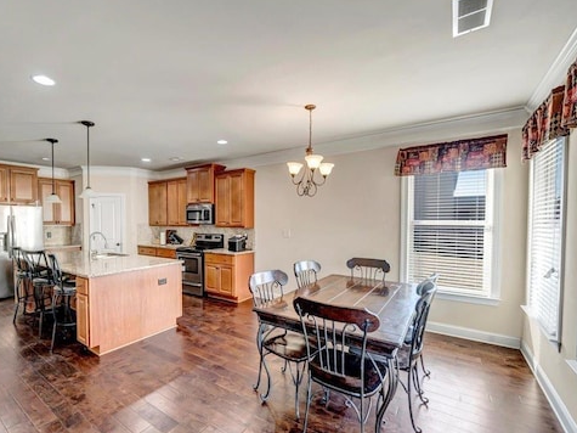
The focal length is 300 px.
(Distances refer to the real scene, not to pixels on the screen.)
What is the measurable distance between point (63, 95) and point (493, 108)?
166 inches

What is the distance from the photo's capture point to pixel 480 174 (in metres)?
3.72

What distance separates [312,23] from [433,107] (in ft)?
6.58

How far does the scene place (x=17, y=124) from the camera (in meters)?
3.23

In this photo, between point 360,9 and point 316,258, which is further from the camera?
point 316,258

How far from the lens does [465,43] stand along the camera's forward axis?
2.12m

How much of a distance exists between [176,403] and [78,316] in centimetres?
162

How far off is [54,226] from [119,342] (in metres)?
4.54

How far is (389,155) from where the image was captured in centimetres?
416

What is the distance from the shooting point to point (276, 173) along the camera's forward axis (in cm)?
514

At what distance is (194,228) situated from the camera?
624 cm

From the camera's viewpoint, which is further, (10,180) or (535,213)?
(10,180)

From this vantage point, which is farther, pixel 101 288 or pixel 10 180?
pixel 10 180

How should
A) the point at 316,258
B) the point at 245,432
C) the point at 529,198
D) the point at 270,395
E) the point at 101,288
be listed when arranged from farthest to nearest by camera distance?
the point at 316,258 → the point at 529,198 → the point at 101,288 → the point at 270,395 → the point at 245,432

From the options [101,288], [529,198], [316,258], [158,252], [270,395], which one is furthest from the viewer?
[158,252]

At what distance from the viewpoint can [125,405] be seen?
2.12 m

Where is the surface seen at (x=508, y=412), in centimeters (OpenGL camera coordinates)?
(157, -143, -235)

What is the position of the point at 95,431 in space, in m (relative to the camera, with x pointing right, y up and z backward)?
(-1.30, -1.43, -1.84)

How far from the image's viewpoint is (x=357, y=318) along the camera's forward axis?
68.0 inches

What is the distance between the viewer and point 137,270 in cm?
328

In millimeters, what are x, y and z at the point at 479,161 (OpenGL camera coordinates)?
(2069, 603, -3620)

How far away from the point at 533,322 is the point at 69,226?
788cm

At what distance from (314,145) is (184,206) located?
10.0 ft
